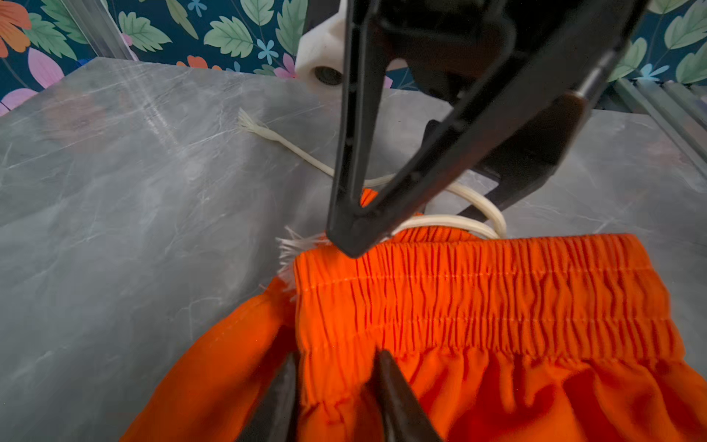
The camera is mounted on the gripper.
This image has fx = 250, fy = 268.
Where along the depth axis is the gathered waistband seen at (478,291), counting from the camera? I'd say 11.2 centimeters.
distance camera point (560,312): The depth is 10.2 centimeters.
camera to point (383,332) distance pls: It's 10.5 centimeters away.
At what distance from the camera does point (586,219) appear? That's 19.4 centimeters.
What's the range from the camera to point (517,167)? The depth is 11.2 centimeters.
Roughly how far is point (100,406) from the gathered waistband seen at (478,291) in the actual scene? About 19.8 centimeters.
